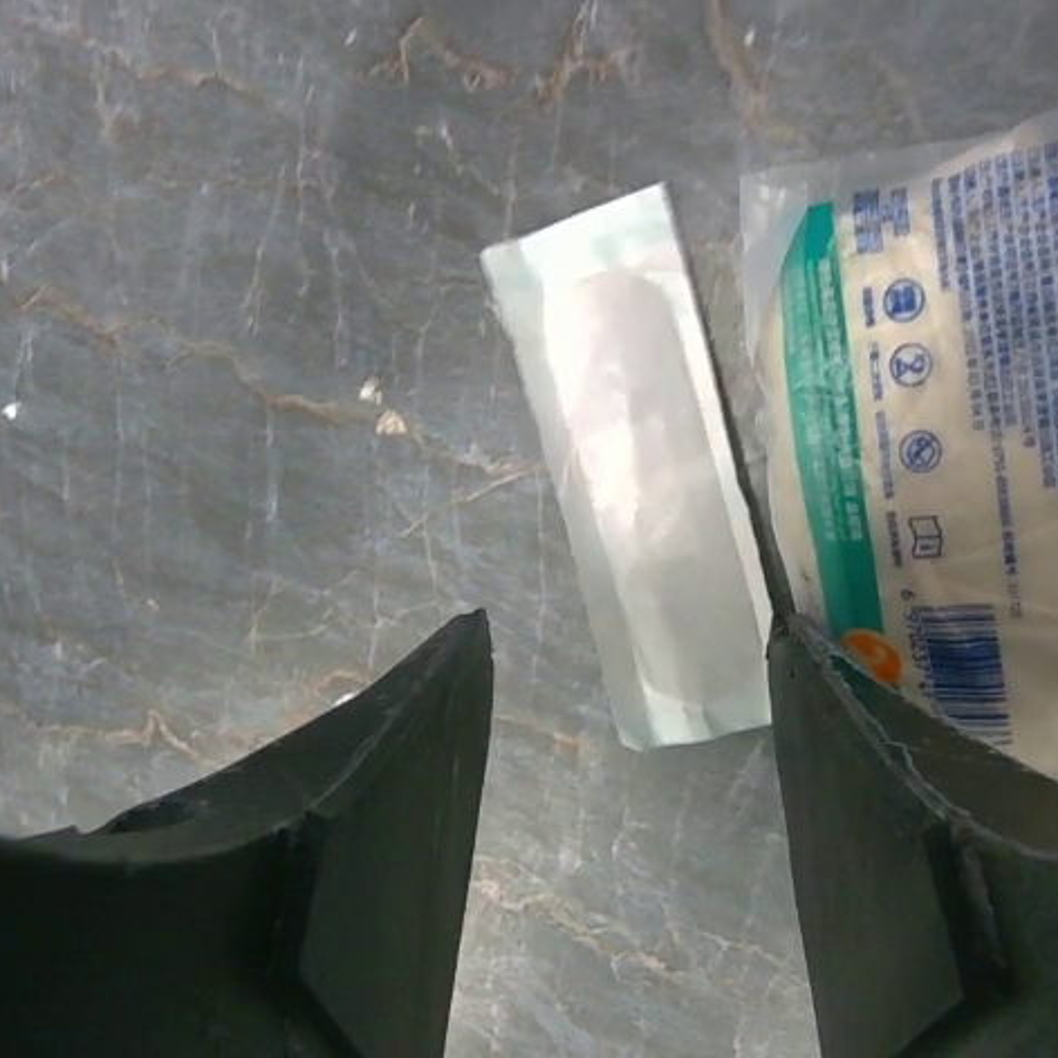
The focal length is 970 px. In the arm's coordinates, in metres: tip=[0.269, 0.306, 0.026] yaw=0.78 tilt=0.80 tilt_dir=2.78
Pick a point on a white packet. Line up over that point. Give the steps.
White packet: pixel (592, 294)
Where the gripper would land: (668, 606)
Offset right in the image ≈ -0.014 m
Offset up in the image ≈ 0.052 m
Image right, in the arm's axes = (cos(yaw), sin(yaw)) = (cos(0.78), sin(0.78)) = (0.711, 0.703)
Image up, in the arm's axes = (-sin(yaw), cos(yaw)) = (-0.703, 0.711)
Move = offset right × image right + offset up × image up = -0.014 × (0.711, 0.703) + 0.052 × (-0.703, 0.711) = (-0.047, 0.027) m
Goal = tip + move = (0.269, 0.306) + (-0.047, 0.027) = (0.222, 0.333) m
Distance to move = √((-0.047)² + 0.027²) = 0.054 m
Already lined up (within 0.02 m)? 0.054 ≥ 0.02, so no
